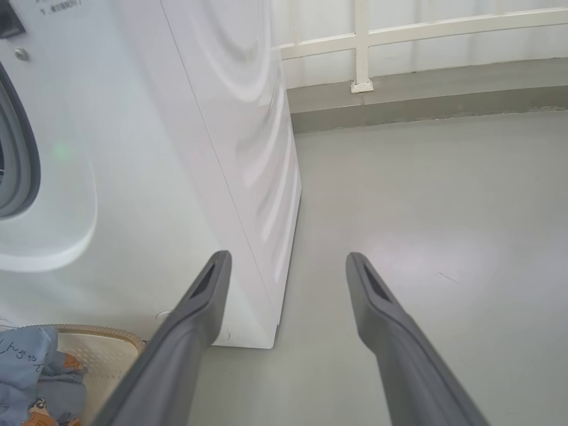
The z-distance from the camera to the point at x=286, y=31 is thirty-three inches.
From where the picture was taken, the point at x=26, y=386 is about twelve inches away.
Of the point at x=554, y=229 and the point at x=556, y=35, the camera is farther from the point at x=556, y=35.
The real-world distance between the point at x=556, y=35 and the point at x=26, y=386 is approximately fifty-eight inches.
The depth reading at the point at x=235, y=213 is twelve inches.
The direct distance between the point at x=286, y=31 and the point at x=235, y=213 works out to thirty inches.
